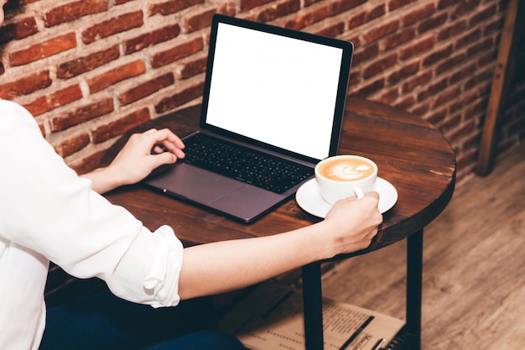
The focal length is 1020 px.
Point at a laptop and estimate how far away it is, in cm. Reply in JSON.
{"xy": [261, 118], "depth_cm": 182.7}
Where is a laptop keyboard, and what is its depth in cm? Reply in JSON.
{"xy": [244, 164], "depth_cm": 176.4}
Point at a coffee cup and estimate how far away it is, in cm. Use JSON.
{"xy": [345, 177], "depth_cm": 158.5}
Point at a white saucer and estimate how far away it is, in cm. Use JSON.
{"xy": [323, 206], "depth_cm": 160.5}
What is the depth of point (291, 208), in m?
1.64
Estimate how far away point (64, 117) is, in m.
1.90
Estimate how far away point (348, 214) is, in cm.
151.6
